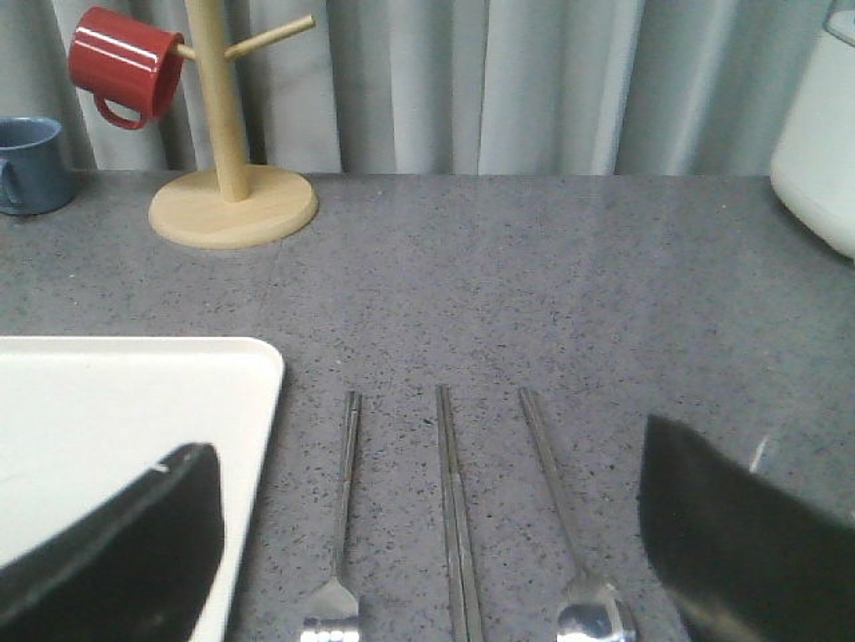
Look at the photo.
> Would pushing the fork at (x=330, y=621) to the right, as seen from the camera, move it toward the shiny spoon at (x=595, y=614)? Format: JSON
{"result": "yes"}
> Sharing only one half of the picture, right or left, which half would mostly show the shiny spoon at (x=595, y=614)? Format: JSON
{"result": "right"}
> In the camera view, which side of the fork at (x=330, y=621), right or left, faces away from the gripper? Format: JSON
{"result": "left"}
